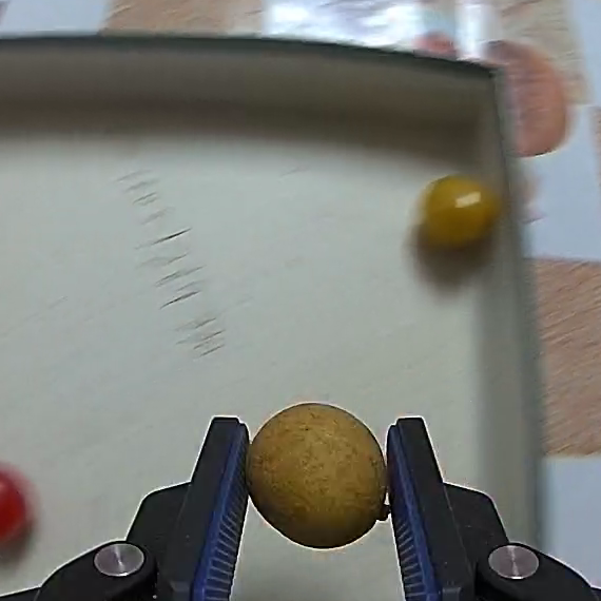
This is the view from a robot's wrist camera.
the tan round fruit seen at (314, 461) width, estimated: 2.4 cm
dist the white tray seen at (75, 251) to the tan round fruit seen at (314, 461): 11.7 cm
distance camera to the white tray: 18.9 cm
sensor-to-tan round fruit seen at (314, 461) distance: 10.6 cm
